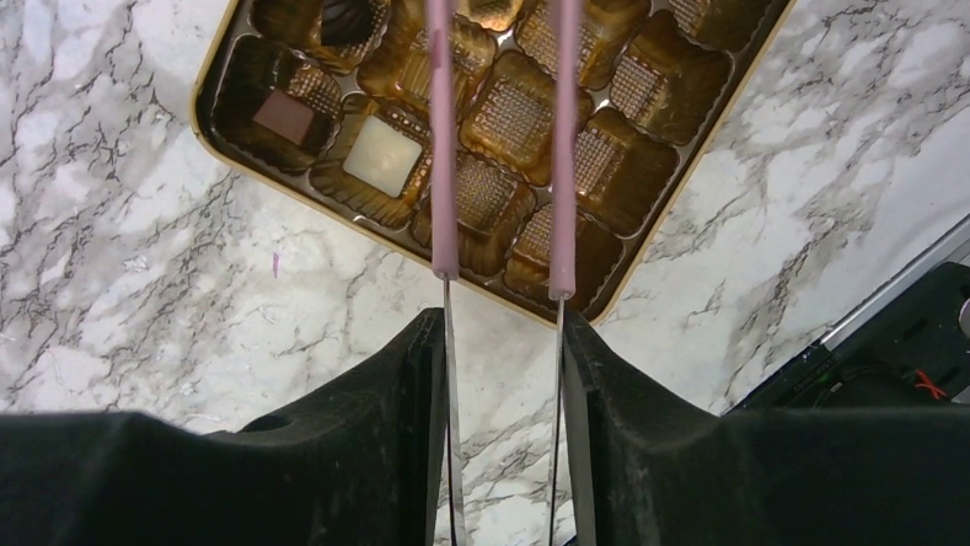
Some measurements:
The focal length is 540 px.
If this photo were printed as a transparency, would the tray @ (657, 76) appear on the right or left when viewed face-down?
Answer:
left
Would the tray @ (657, 76) mostly fit inside a crop of the image's left half?
Answer:
no
